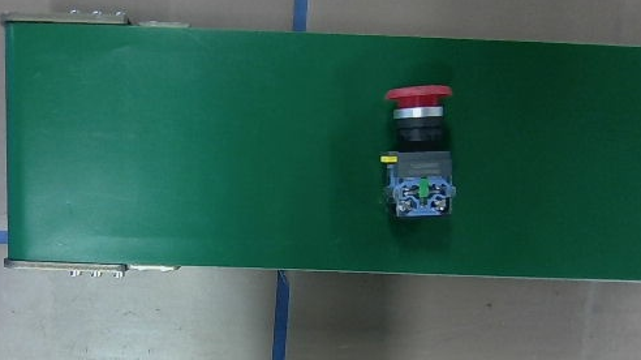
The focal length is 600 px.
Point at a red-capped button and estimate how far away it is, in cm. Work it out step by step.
Location: (416, 95)
Opposite edges: (386, 98), (451, 94)
Apparent size = √((451 − 386)² + (98 − 94)²) = 65 px
True size ≈ 4.0 cm
Depth = focal length × true size ÷ apparent size = 600 × 4.0 ÷ 65 = 36.9 cm
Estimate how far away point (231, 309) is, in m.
0.469
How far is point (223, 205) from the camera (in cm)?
39.1
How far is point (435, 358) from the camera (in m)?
0.474
